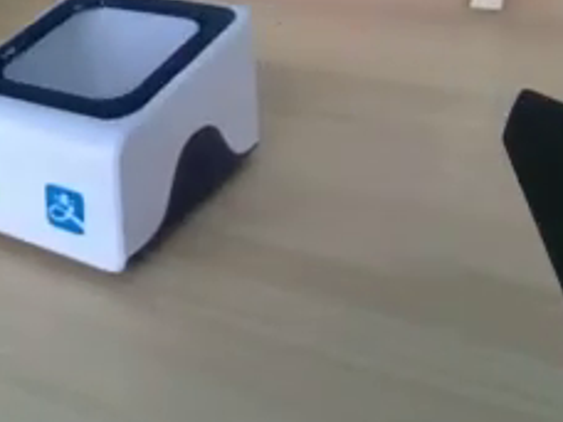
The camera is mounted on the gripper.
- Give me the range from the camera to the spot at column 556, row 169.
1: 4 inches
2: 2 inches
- 1
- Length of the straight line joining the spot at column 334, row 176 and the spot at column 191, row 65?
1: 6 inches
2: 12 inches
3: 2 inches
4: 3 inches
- 4
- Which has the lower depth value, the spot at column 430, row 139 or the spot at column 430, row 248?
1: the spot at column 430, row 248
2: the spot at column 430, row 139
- 1
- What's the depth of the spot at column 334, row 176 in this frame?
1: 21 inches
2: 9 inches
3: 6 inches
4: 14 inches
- 4
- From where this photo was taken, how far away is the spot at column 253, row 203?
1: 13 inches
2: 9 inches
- 1
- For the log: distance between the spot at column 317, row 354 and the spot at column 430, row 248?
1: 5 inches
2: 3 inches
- 2
